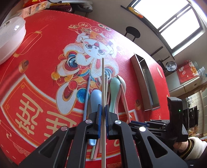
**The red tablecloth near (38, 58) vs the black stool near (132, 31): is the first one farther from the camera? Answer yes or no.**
No

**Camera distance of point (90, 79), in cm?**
22.9 cm

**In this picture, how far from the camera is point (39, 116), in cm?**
12.9 cm

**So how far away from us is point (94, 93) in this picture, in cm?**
20.5 cm

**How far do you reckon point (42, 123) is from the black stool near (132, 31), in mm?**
1154 mm

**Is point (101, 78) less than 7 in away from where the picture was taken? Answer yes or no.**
No

